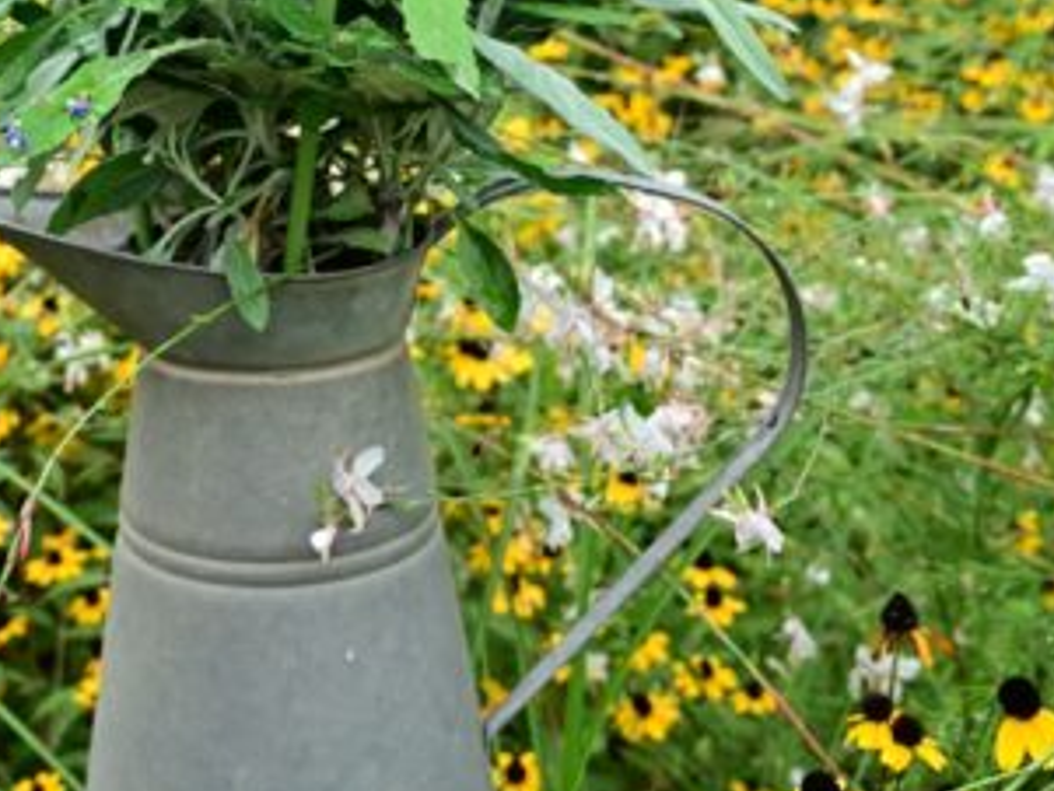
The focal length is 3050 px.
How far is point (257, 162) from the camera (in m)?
0.949
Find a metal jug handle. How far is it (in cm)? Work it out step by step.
Pixel: (719, 481)
Opposite edges: (495, 733), (705, 194)
Size in pixels = √((705 - 495)² + (733 - 194)²) = 578 px
True size ≈ 18.3 cm
Depth = focal length × true size / size in pixels = 3050 × 18.3 / 578 = 96.6 cm
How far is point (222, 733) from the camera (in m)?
0.920
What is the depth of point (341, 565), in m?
0.927
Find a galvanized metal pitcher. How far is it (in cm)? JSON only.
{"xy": [288, 754], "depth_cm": 91.6}
